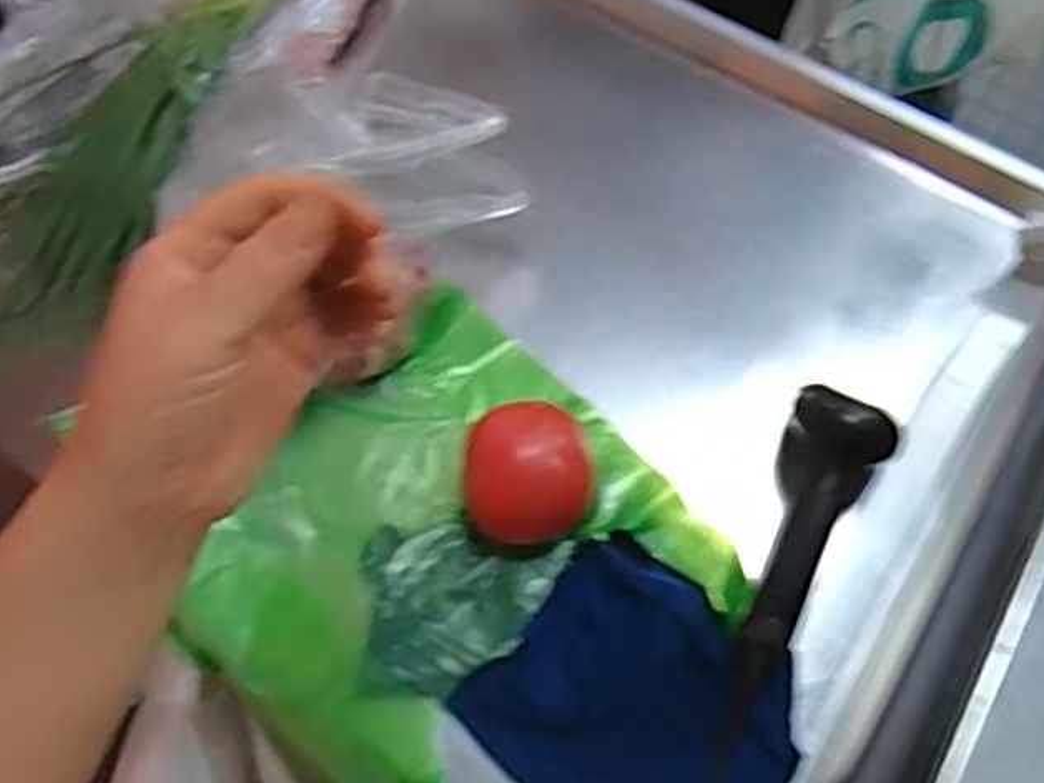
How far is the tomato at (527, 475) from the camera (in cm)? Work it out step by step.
Endpoints: (527, 401), (527, 549)
True size ~ 8.1 cm
Size in pixels = 549 - 401 = 148 px
Focal length ~ 970 px
Distance = focal length * true size / size in pixels = 970 * 8.1 / 148 = 53.1 cm
